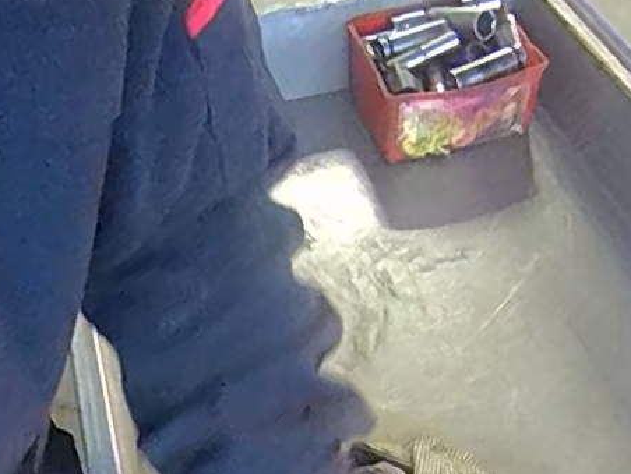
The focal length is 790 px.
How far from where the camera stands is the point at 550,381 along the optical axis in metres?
0.652

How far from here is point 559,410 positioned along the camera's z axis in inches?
24.98

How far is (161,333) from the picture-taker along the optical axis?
1.261ft

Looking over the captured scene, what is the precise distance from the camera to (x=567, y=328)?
2.261 feet

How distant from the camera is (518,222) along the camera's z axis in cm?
79.9

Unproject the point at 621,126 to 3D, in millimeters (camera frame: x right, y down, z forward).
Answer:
(300, -109, 768)

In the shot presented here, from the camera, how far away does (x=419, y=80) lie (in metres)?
0.809

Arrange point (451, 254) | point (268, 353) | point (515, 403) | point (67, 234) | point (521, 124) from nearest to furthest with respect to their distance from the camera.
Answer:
point (67, 234) → point (268, 353) → point (515, 403) → point (451, 254) → point (521, 124)

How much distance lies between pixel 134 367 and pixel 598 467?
38.7 cm

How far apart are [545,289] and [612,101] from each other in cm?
20.2

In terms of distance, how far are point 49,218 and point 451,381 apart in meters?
0.475

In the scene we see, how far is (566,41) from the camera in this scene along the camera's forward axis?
826 mm

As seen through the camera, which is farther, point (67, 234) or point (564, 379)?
point (564, 379)

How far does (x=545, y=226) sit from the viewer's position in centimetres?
78.8

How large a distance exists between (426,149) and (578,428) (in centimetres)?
34.3

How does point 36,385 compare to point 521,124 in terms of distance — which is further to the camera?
point 521,124

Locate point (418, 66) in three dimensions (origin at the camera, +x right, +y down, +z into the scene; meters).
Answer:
(0.107, -0.177, 0.827)

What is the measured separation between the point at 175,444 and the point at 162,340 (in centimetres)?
5.2

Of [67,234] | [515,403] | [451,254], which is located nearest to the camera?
[67,234]

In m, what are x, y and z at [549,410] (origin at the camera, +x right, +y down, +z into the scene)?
(0.191, 0.142, 0.634)

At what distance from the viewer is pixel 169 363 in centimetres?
38.5

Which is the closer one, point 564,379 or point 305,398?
point 305,398

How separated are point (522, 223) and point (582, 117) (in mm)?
138
